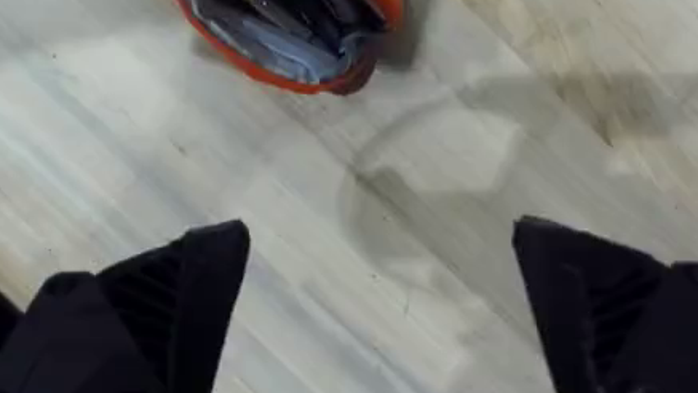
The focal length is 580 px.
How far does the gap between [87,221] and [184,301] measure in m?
0.346

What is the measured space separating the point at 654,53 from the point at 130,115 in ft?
1.189

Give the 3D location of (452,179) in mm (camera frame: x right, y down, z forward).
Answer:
(72, -12, 402)

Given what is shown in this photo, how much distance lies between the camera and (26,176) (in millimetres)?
460

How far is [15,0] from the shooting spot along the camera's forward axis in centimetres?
43.3

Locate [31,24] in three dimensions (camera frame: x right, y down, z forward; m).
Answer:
(-0.230, -0.125, 0.434)

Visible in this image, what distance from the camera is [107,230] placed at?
0.458 metres

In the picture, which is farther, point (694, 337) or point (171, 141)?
point (171, 141)

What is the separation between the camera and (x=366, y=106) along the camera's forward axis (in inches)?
15.85

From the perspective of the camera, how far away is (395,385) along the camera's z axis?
1.449 ft

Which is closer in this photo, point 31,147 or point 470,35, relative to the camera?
point 470,35

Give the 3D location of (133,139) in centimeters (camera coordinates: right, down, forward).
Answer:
(-15.8, -4.2, 43.9)

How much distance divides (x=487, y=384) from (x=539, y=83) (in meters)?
0.220

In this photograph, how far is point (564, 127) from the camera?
0.381 m

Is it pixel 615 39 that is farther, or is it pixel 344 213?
pixel 344 213

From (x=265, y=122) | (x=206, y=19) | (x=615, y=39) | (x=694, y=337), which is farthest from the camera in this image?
(x=265, y=122)

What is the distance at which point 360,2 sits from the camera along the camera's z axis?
1.153 feet

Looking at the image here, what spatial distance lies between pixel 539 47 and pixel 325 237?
0.197m

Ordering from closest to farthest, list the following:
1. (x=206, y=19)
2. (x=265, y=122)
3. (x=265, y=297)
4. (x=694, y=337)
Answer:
(x=694, y=337) < (x=206, y=19) < (x=265, y=122) < (x=265, y=297)

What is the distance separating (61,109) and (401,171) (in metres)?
0.257

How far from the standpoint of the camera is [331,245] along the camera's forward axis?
0.428 metres

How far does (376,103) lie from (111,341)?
11.60 inches

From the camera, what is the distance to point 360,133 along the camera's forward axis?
0.407 m
